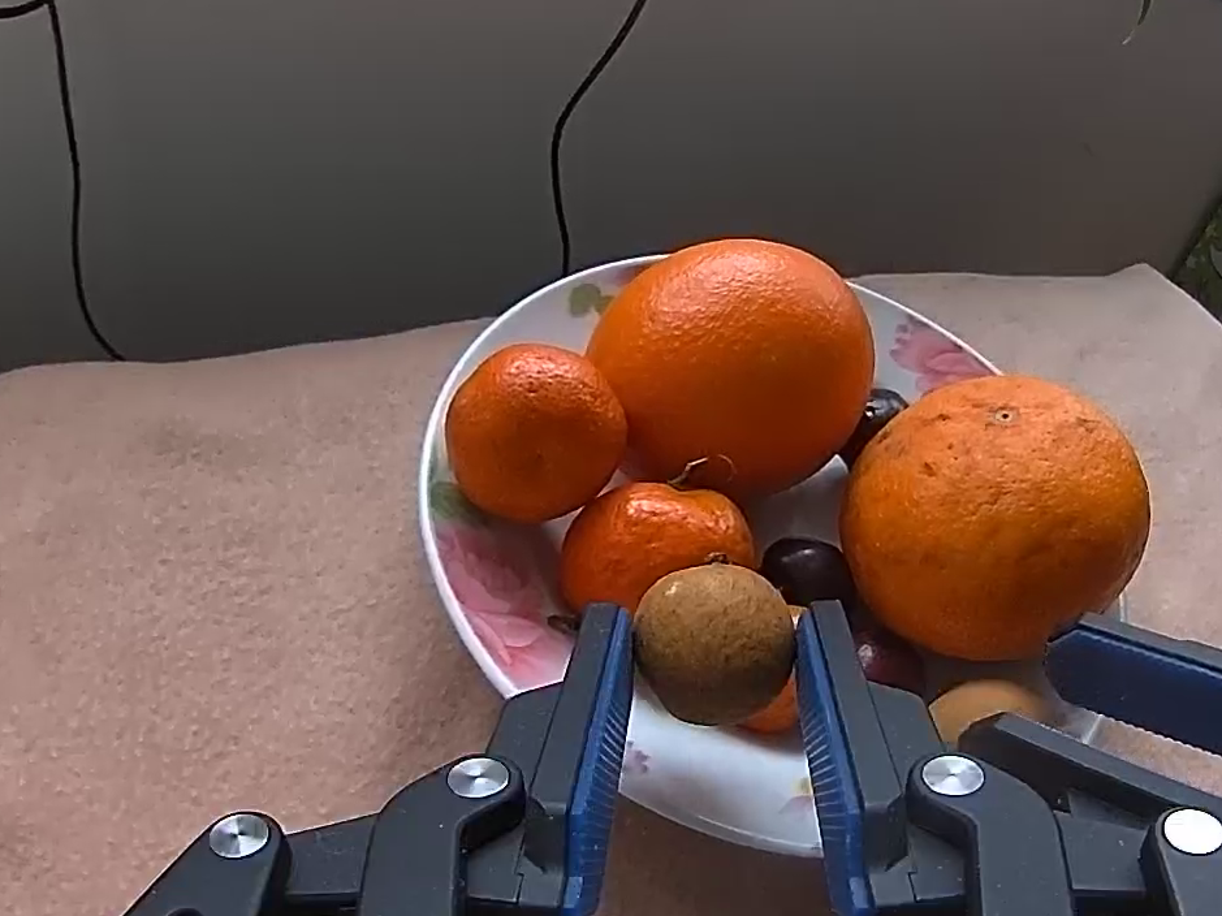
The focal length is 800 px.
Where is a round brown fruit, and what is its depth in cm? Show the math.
Position in the image: (712, 626)
Endpoints: (713, 565), (713, 725)
Span in the image = 725 - 565 = 160 px
Physical span ≈ 2.5 cm
Depth = focal length * physical span / span in the image = 800 * 2.5 / 160 = 12.5 cm
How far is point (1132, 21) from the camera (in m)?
0.46
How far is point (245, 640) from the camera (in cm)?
15.2
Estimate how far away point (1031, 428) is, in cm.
16.2
